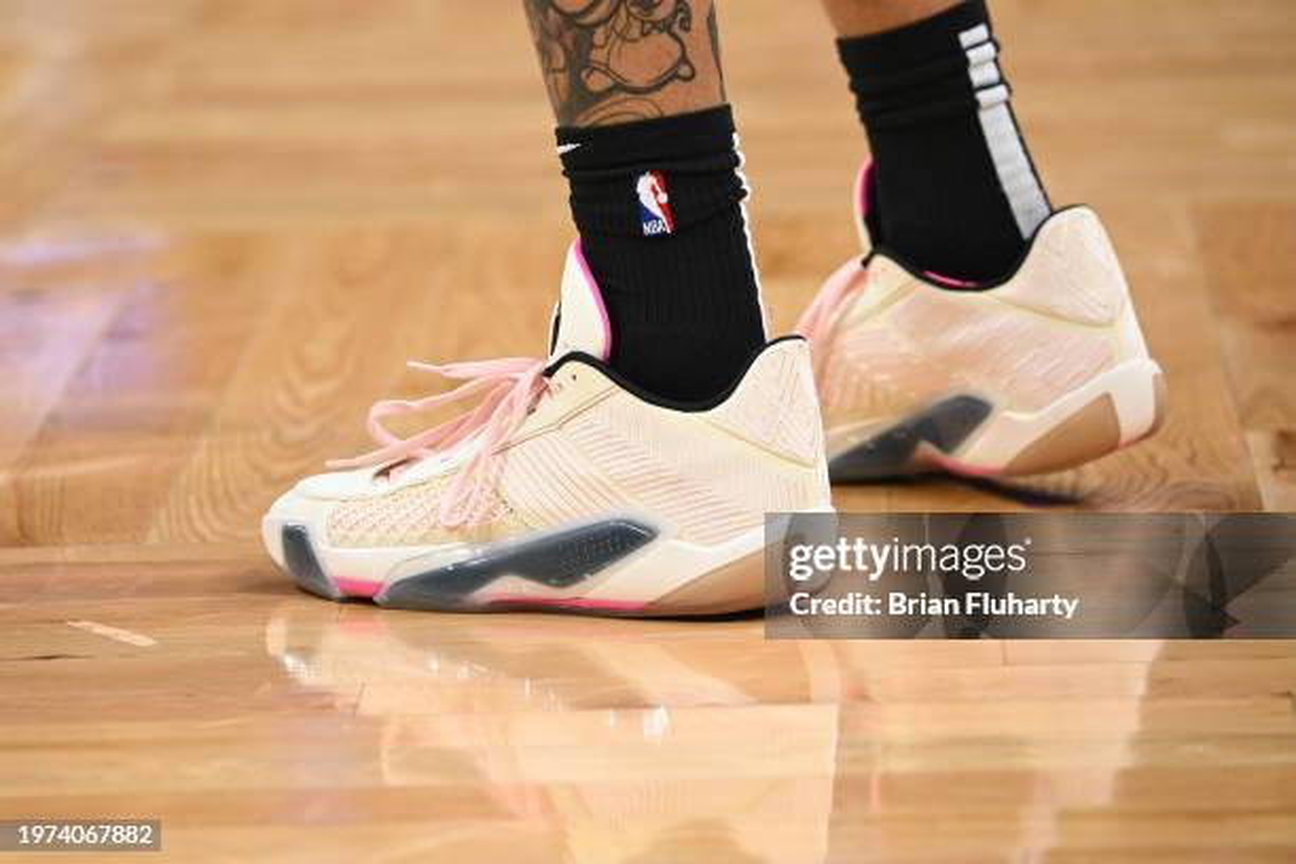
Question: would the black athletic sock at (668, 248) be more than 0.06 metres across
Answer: Yep.

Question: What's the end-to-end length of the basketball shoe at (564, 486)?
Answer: 0.31 metres.

